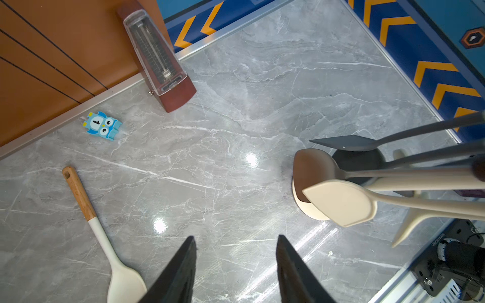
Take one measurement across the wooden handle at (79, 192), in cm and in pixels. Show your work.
Real size ≈ 12.2 cm
Edges: (66, 166), (92, 218)
Size in the image = sqrt((92 - 66)^2 + (218 - 166)^2) = 58 px
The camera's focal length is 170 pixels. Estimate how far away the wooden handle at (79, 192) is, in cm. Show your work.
Distance = focal length * real size / size in the image = 170 * 12.2 / 58 = 35.8 cm
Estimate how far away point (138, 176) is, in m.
0.395
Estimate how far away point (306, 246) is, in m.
0.392
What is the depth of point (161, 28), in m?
0.402
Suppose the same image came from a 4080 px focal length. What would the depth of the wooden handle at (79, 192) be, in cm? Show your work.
Distance = focal length * real size / size in the image = 4080 * 12.2 / 58 = 858.2 cm
